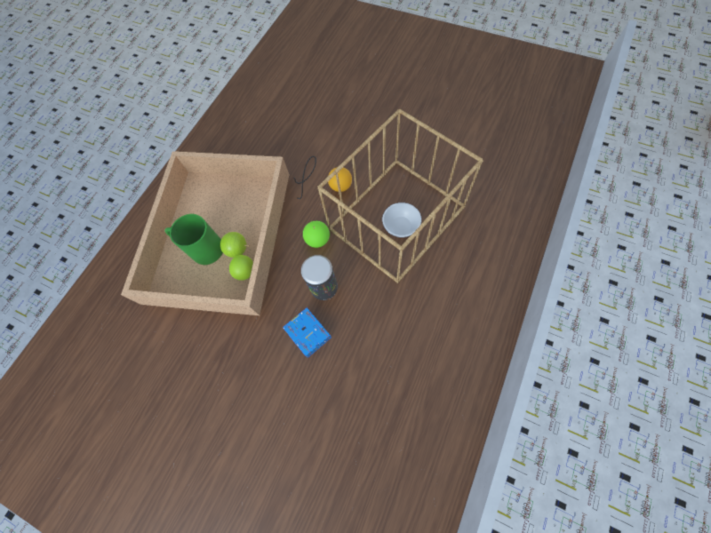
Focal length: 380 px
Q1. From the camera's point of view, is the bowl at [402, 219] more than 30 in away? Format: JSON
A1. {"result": true}

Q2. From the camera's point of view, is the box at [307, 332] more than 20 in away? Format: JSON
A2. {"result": true}

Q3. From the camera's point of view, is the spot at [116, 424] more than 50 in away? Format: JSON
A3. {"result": false}

